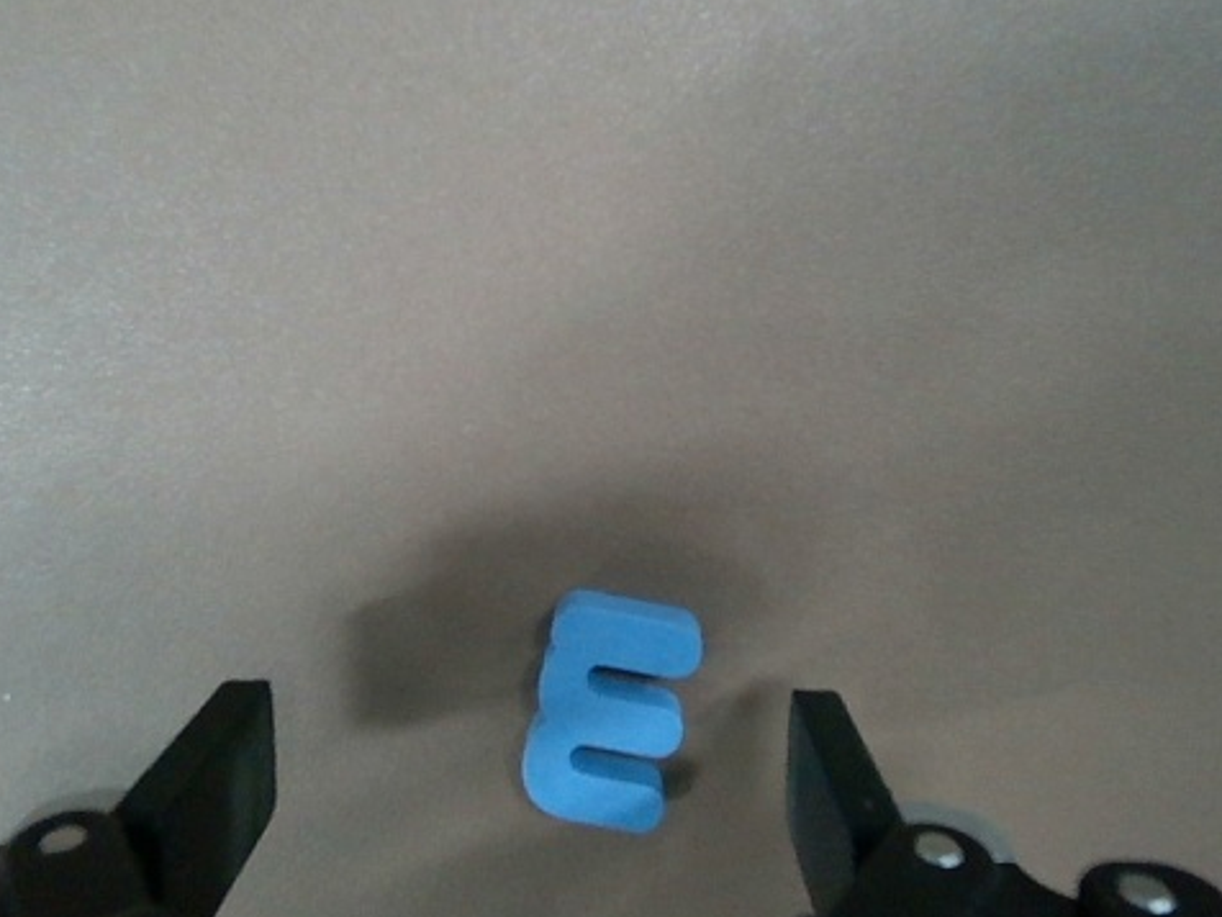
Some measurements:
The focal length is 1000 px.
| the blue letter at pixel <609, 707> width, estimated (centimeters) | 2.4 |
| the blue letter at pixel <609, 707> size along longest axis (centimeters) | 3.7 |
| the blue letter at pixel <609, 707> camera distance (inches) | 6.1 |
